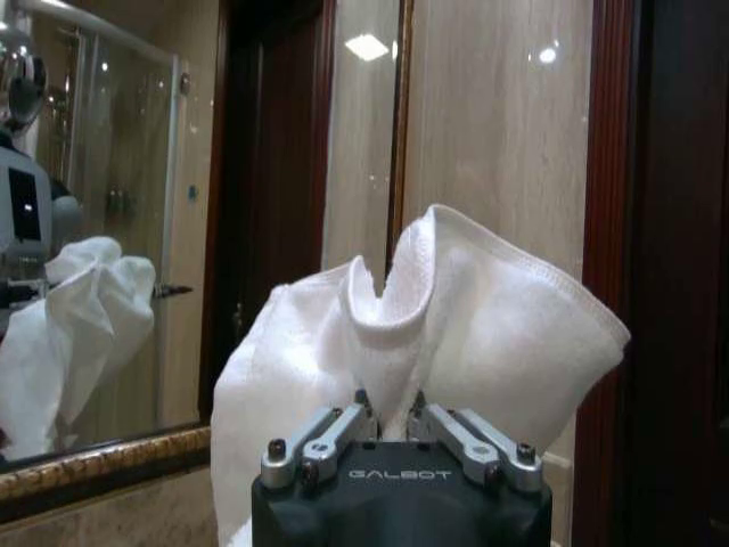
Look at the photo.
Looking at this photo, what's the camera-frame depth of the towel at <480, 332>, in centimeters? 21.1
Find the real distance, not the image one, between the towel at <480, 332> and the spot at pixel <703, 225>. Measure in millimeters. 701
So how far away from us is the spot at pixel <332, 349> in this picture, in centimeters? 22.1
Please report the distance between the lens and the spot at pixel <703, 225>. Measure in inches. 26.0
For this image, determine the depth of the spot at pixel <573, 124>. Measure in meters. 0.729
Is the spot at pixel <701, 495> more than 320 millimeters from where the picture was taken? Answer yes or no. Yes.
